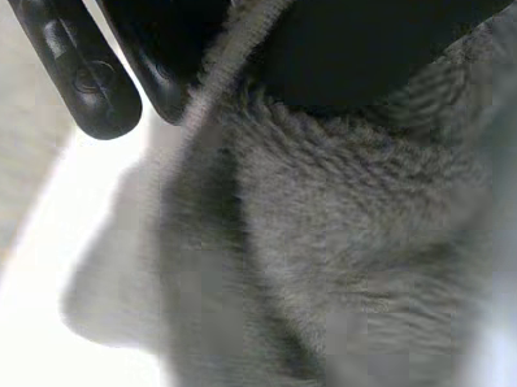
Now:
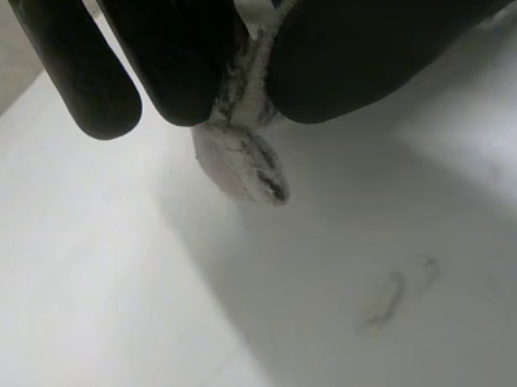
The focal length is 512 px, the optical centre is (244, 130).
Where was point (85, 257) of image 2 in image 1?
out of view
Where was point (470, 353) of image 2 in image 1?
out of view
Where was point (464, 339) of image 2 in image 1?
out of view
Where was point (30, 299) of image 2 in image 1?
out of view
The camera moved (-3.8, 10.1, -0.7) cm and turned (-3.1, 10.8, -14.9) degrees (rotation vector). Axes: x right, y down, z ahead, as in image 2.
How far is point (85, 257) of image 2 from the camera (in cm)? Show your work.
Match in image 1: out of view, so can't triangulate
Estimated depth ≈ 26.6 cm
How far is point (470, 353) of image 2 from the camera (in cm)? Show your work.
Match in image 1: out of view, so can't triangulate
Estimated depth ≈ 11.4 cm
